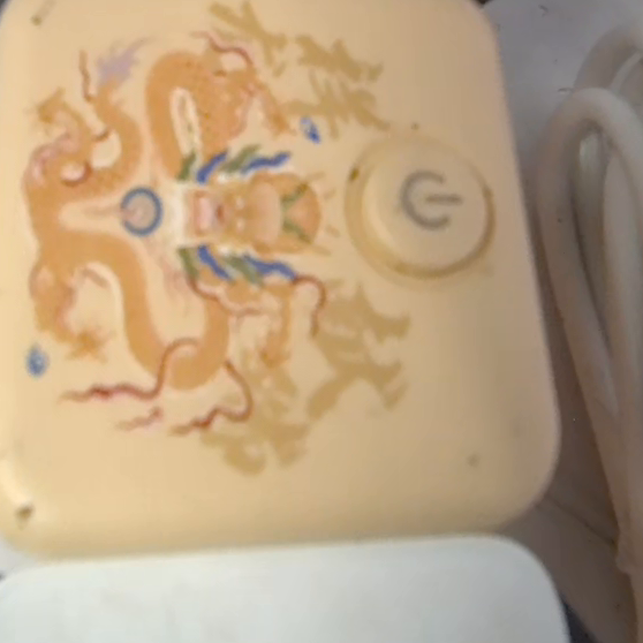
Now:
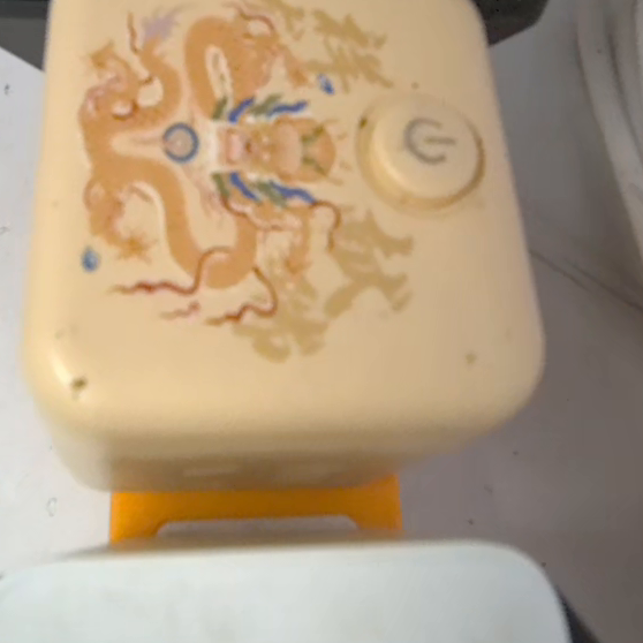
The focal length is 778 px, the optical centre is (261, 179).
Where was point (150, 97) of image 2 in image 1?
moved
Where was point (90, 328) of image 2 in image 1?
moved
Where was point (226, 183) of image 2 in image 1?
moved
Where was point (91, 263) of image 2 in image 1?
moved
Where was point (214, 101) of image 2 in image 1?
moved
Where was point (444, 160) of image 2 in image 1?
moved
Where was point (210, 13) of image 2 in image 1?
moved
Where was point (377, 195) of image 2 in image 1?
moved
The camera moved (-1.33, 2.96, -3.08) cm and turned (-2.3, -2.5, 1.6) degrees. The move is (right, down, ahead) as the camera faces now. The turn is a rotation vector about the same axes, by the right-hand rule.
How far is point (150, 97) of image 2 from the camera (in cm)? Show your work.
In image 1: it moved, so can't triangulate
Depth by eye ≈ 8.2 cm
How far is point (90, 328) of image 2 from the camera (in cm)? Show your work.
In image 1: it moved, so can't triangulate
Depth by eye ≈ 7.2 cm
